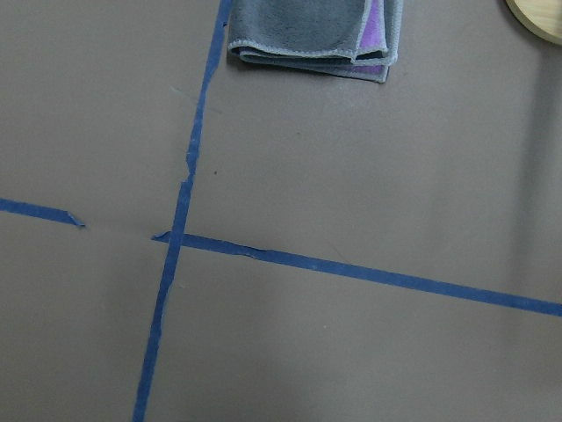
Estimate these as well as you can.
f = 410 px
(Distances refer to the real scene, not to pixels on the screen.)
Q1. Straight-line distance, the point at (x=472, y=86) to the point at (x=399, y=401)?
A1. Estimated: 10.2 inches.

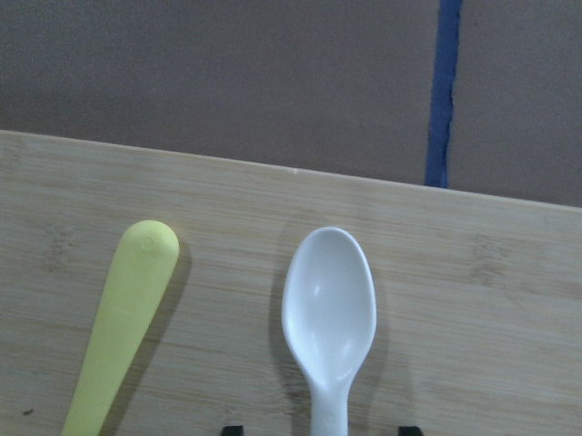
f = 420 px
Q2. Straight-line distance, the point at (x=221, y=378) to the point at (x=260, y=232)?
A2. Estimated: 2.3 inches.

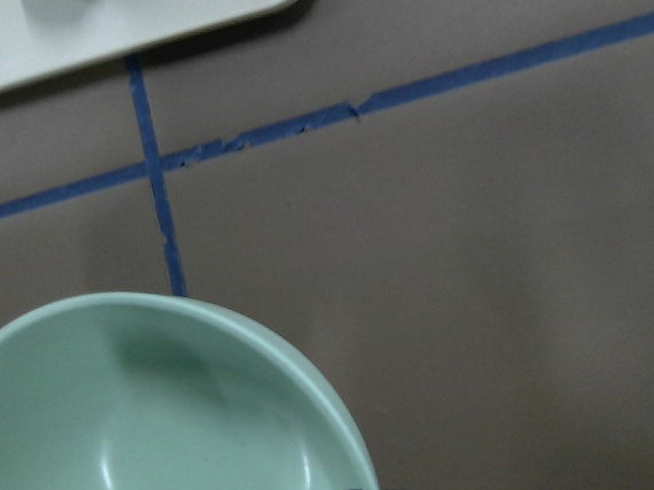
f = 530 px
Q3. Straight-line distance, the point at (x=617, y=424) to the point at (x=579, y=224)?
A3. Estimated: 3.9 inches.

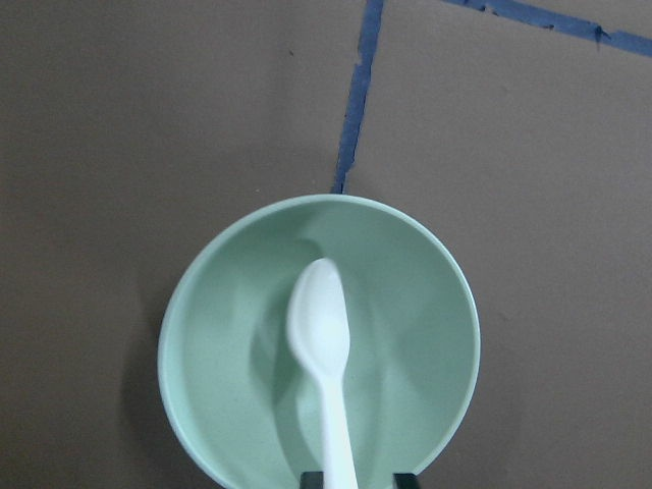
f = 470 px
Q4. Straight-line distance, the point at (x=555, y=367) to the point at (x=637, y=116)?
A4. Estimated: 6.0 inches.

